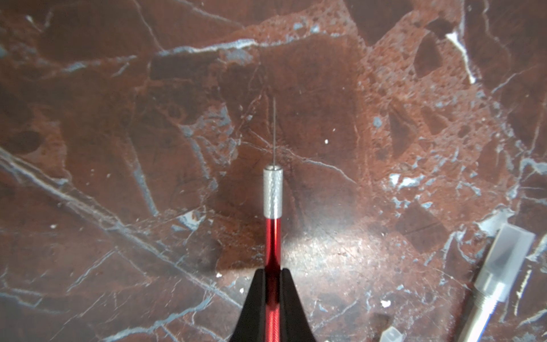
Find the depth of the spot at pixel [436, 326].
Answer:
Around 4.8 inches
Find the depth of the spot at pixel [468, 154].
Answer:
Around 4.1 inches
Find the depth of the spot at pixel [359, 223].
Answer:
Around 4.1 inches
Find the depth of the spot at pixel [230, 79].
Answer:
Around 3.4 inches
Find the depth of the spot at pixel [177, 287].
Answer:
Around 4.1 inches
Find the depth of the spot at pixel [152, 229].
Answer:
Around 3.8 inches
